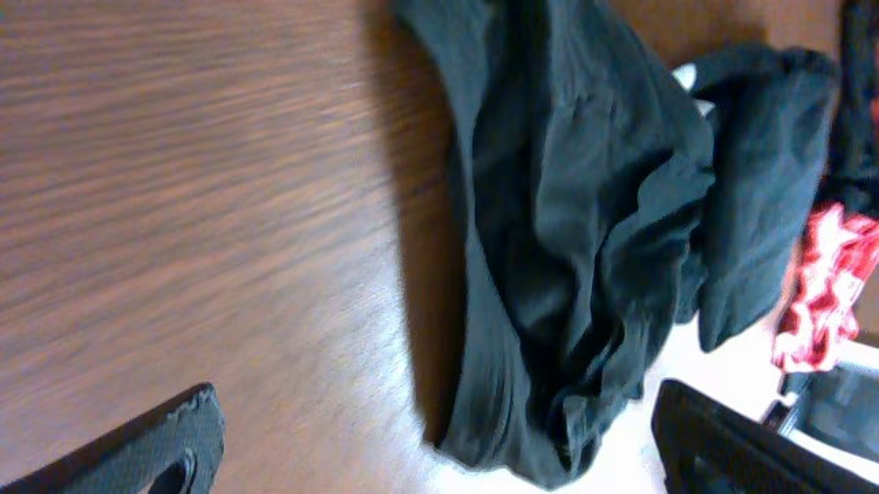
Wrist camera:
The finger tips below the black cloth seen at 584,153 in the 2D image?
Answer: Yes
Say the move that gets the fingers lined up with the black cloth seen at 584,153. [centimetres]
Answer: Right by 6.9 cm, up by 1.9 cm
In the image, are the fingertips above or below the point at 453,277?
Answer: Below
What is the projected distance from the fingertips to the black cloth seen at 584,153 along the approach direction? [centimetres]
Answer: 14.0 cm
